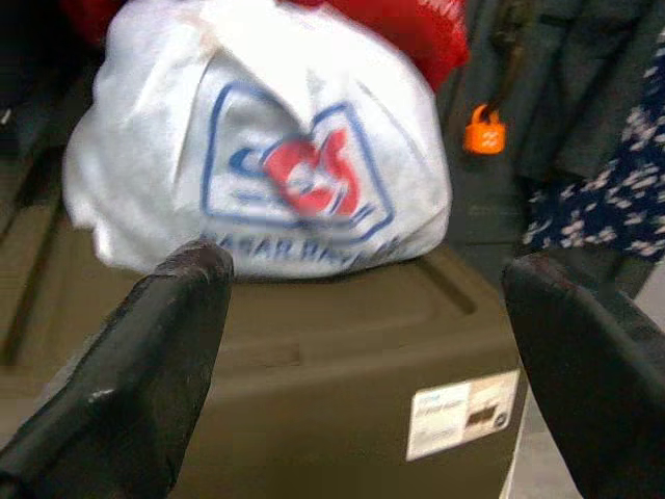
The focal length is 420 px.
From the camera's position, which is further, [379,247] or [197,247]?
[379,247]

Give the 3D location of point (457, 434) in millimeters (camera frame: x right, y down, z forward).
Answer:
(96, 144, 325)

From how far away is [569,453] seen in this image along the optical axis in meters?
0.077

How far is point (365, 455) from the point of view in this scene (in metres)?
0.293

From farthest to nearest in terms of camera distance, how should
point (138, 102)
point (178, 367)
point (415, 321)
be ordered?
point (415, 321)
point (138, 102)
point (178, 367)

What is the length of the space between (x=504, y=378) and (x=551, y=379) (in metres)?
0.282

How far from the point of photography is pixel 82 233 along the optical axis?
0.352 metres

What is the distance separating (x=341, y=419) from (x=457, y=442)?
111mm

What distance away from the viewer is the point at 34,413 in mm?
53

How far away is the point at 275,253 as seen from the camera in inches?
13.11

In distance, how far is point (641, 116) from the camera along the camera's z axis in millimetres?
788

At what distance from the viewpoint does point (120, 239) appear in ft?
1.066

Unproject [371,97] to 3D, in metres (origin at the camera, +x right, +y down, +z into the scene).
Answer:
(0.032, -0.122, 0.346)

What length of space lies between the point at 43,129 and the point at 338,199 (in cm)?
23.5

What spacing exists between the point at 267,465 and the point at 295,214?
0.172 metres

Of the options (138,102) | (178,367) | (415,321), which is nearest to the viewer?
(178,367)

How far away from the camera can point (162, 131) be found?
28.6 centimetres

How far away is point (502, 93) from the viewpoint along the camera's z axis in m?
0.709

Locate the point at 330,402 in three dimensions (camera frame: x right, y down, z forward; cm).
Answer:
(-0.1, 10.0, 27.1)

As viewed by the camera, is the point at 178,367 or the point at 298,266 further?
the point at 298,266

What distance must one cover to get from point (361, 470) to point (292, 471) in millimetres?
51

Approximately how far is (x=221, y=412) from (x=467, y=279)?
0.247m

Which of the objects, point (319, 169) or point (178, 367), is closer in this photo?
point (178, 367)
